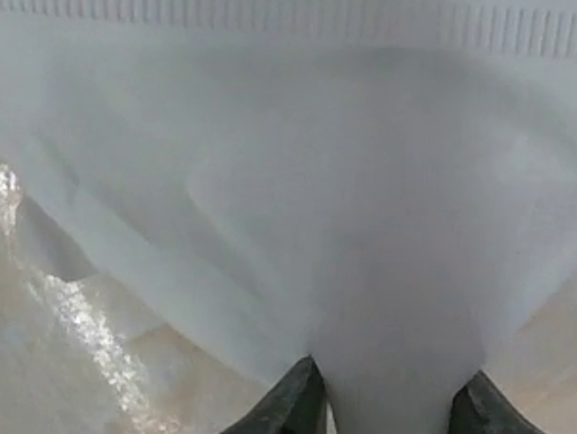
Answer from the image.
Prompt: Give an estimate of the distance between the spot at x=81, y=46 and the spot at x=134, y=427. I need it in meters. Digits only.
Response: 0.078

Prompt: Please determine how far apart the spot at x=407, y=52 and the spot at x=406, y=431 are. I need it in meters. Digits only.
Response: 0.072

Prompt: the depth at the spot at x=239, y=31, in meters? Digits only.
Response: 0.129

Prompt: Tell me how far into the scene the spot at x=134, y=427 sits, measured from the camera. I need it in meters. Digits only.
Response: 0.162

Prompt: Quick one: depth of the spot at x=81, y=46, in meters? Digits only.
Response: 0.133

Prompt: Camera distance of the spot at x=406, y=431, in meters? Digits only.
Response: 0.145

